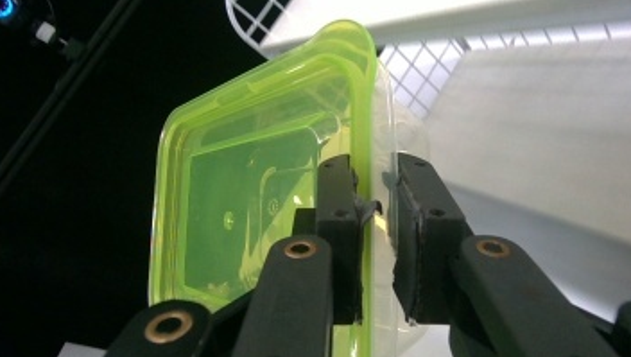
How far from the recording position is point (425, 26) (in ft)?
0.483

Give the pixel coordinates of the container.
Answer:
(255, 192)

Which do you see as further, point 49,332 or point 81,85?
point 49,332

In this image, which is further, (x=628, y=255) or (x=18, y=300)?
(x=18, y=300)

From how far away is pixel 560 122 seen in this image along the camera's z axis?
28.7cm

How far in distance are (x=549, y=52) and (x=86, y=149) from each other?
1083 mm

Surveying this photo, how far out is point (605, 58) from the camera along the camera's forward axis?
0.284 m

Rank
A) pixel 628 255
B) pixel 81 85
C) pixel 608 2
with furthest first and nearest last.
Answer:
pixel 81 85, pixel 628 255, pixel 608 2

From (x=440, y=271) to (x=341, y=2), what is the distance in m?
0.192

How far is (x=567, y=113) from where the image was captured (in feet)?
0.940

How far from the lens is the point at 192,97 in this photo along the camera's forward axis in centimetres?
112.7

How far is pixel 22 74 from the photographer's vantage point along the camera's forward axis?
37.98 inches

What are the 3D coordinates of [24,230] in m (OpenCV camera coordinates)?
(-0.748, 0.133, 1.048)

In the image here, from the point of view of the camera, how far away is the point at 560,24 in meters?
0.103

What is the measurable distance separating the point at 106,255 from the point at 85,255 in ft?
0.172

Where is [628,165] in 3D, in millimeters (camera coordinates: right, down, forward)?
(199, -8, 234)

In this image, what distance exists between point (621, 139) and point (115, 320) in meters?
1.344

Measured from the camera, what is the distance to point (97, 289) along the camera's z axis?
117.4 cm
